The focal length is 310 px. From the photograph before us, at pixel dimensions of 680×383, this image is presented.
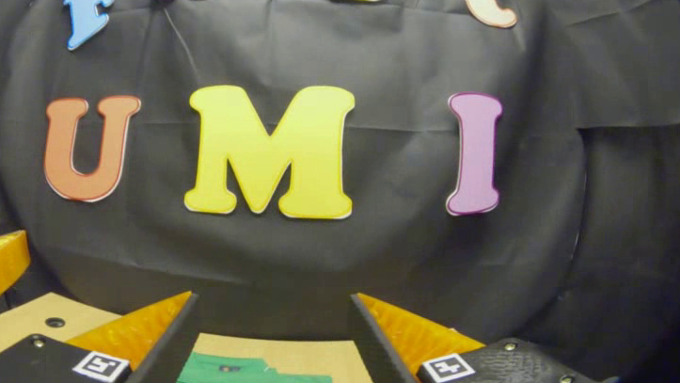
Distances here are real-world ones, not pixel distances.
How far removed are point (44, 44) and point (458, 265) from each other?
141.6 centimetres

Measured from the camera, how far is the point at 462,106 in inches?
26.34

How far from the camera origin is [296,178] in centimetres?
62.1

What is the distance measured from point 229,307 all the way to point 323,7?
0.874 meters

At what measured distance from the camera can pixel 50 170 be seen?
1.671ft

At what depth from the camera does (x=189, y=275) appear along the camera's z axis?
0.588 meters

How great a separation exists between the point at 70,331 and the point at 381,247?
0.767m

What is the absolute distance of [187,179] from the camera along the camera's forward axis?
0.586 meters

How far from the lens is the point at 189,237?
23.07 inches

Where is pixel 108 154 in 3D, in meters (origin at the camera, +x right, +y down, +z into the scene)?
(-0.542, -0.091, 0.548)

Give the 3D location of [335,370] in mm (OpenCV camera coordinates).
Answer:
(16, 430, 531)

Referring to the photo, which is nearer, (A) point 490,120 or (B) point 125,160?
(B) point 125,160

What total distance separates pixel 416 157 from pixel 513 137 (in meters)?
0.311

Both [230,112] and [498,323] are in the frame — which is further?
[498,323]

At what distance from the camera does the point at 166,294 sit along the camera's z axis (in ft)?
1.901

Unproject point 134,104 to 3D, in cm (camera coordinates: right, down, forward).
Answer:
(-48.1, -23.1, 55.8)

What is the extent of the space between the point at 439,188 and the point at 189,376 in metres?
0.695

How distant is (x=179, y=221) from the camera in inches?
22.91

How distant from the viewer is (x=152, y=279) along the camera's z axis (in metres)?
0.572

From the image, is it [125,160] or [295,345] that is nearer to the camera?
[125,160]

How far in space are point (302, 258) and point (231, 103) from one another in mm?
414
